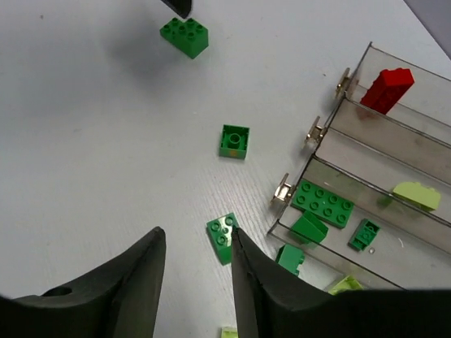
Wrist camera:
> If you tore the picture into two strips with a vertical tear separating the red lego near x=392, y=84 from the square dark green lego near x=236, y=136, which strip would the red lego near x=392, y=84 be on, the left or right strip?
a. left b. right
b
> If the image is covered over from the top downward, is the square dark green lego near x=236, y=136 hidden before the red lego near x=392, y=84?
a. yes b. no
b
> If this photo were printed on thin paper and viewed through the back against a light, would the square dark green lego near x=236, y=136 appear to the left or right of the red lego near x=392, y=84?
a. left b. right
b
